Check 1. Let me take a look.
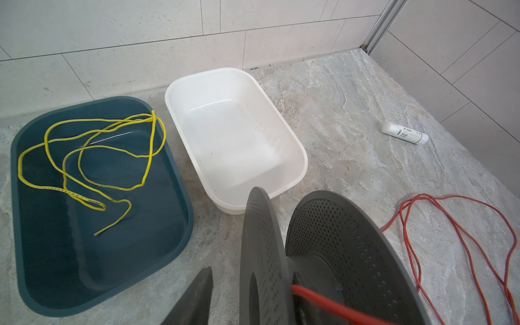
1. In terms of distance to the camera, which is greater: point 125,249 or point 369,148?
point 369,148
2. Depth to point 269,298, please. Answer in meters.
0.089
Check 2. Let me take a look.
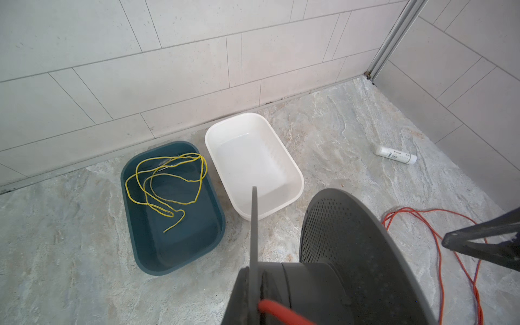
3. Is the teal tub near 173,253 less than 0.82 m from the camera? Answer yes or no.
Yes
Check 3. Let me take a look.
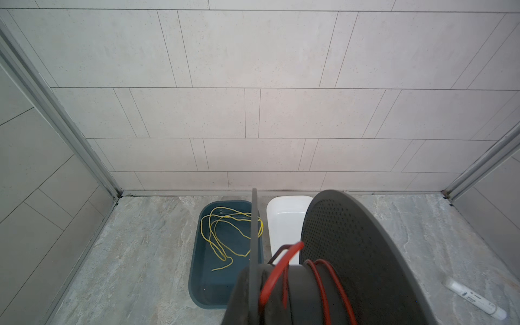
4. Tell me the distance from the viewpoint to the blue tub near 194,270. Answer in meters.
0.408
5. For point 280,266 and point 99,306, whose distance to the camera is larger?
point 99,306
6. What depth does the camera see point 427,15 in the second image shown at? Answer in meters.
0.513
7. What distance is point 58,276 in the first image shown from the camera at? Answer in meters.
0.196
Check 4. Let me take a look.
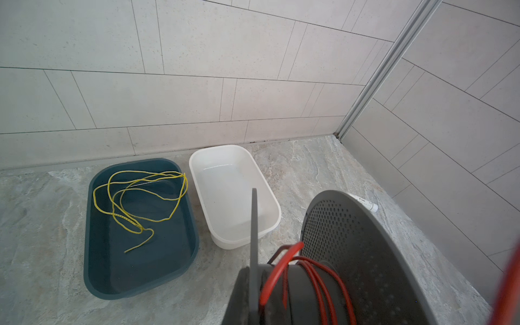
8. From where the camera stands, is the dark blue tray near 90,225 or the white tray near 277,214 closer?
dark blue tray
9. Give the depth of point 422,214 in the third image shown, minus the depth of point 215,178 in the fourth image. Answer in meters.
0.085
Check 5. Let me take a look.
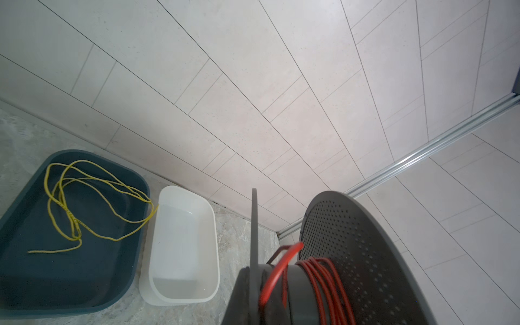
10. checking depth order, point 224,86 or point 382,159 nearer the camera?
point 224,86
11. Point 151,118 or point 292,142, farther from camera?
point 292,142
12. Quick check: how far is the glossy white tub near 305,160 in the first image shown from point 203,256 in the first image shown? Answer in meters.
0.197
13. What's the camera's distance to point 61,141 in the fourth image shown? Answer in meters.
0.411
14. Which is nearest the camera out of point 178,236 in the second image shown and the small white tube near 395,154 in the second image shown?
point 178,236 in the second image shown
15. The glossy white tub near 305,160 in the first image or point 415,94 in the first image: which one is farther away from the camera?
point 415,94 in the first image
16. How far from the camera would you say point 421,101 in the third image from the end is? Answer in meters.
0.446
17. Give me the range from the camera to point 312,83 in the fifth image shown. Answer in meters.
0.455
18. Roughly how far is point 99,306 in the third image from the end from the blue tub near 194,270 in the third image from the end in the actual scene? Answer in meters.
0.229
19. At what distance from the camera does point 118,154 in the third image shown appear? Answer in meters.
0.553
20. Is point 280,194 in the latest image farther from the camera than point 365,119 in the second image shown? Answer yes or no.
Yes
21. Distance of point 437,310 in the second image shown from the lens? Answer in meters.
0.349
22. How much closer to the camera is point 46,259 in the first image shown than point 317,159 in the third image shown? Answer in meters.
0.379
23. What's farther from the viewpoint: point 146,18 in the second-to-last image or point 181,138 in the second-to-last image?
point 181,138 in the second-to-last image
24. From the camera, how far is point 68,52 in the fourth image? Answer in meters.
0.317
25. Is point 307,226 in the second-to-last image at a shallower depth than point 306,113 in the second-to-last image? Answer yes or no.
Yes
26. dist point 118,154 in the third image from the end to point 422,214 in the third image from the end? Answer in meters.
0.972
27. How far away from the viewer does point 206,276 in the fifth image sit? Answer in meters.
0.433
